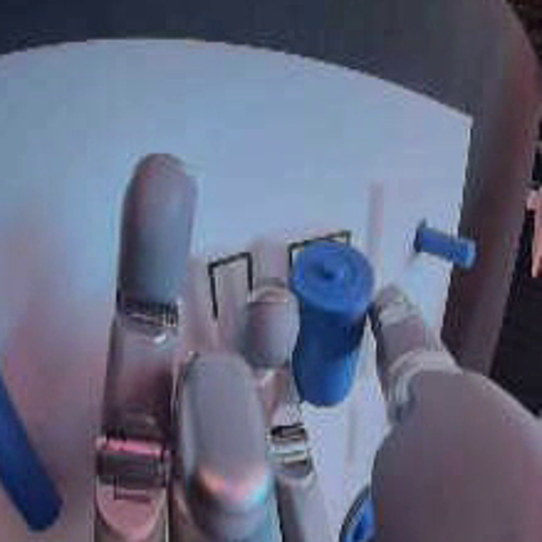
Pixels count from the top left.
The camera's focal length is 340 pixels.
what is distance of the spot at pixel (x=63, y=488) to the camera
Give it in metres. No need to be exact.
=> 0.11 m.
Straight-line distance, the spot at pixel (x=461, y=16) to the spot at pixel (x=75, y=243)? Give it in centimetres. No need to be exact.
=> 30 cm.
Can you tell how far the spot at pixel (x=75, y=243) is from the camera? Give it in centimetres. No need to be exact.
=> 10 cm.
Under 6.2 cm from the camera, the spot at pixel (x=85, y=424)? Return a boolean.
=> False
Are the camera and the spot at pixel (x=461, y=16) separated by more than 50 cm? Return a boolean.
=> False
